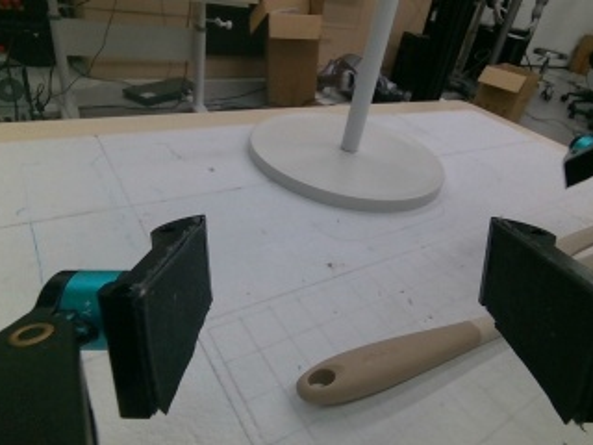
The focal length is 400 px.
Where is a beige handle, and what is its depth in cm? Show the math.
Pixel: (375, 366)
Edges: (390, 339), (404, 379)
Apparent span = √((404 − 390)² + (379 − 339)²) = 42 px
True span ≈ 2.1 cm
Distance from the camera = focal length × true span ÷ apparent span = 400 × 2.1 ÷ 42 = 20.0 cm
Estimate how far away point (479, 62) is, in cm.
355.8
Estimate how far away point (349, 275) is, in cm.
28.2
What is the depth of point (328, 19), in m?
2.812
